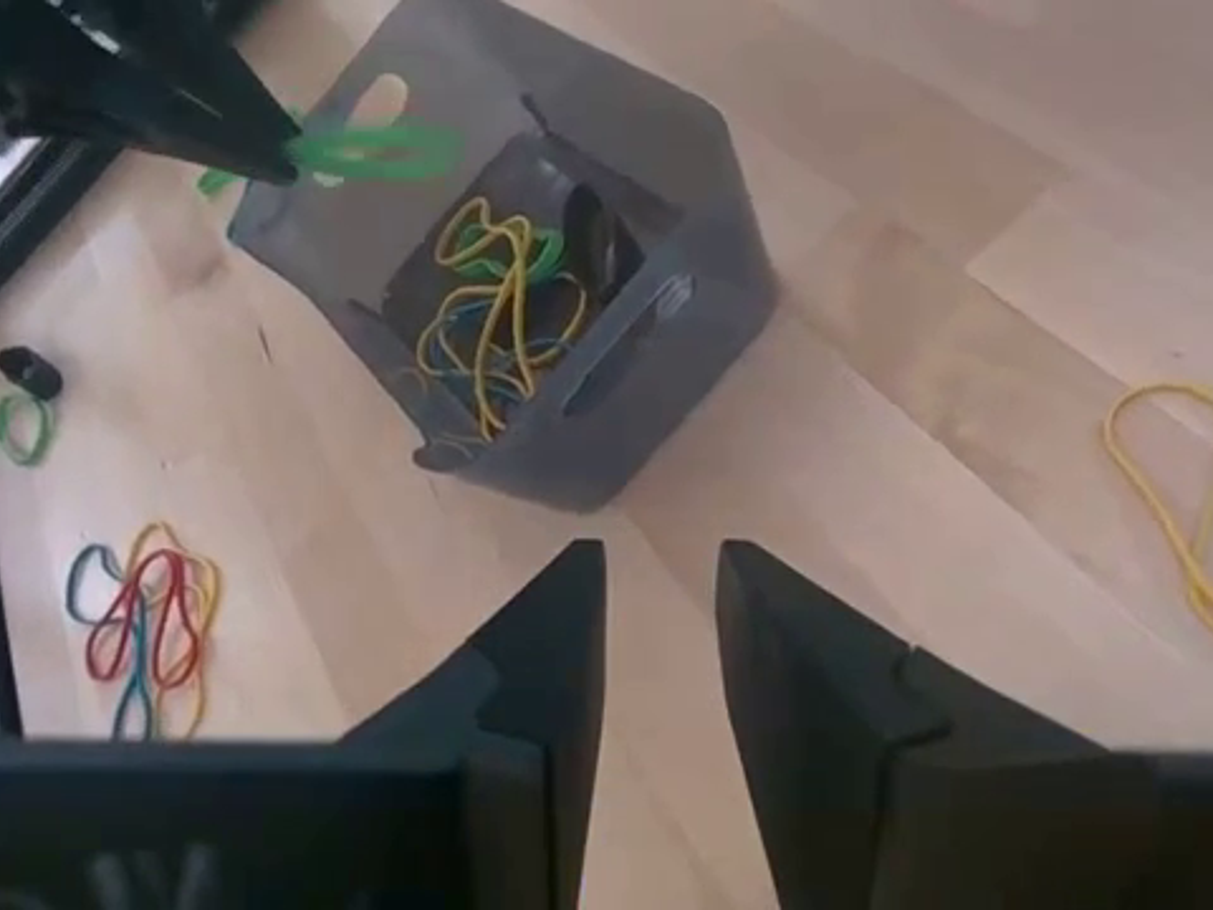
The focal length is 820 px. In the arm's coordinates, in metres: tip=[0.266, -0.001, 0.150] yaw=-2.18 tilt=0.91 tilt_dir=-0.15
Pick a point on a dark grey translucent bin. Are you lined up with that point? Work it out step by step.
Dark grey translucent bin: at (567, 117)
Where the gripper would land if it went straight down: (896, 720)
Error right in the picture: about -0.100 m
Error up in the picture: about 0.264 m
Picture right, in the arm's axes = (cos(yaw), sin(yaw)) = (cos(-2.18), sin(-2.18)) = (-0.572, -0.820)
Picture up, in the arm's axes = (-sin(yaw), cos(yaw)) = (0.820, -0.572)
Move = error right * picture right + error up * picture up = -0.100 * (-0.572, -0.820) + 0.264 * (0.820, -0.572) = (0.274, -0.069) m
Target = tip + move = (0.266, -0.001) + (0.274, -0.069) = (0.540, -0.070) m
Length of the move = sqrt(0.274^2 + (-0.069)^2) = 0.283 m
Lined up (within 0.02 m)? 0.283 >= 0.02, so no
